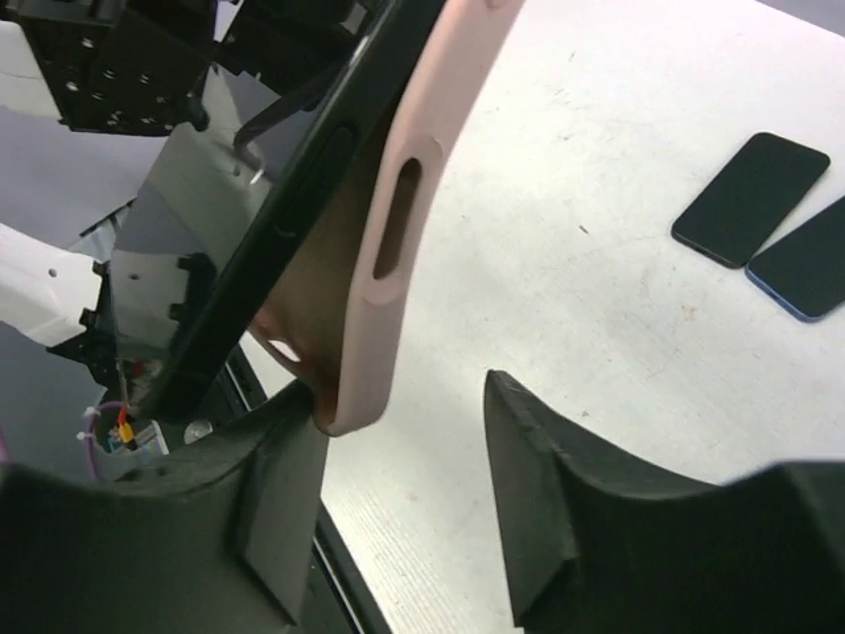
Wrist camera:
| hand lateral shift for the pink phone case @ (336, 307) (centimetres; positive means right) | -1.1 |
| lens-to-pink phone case @ (336, 307) distance (centimetres) | 9.0 |
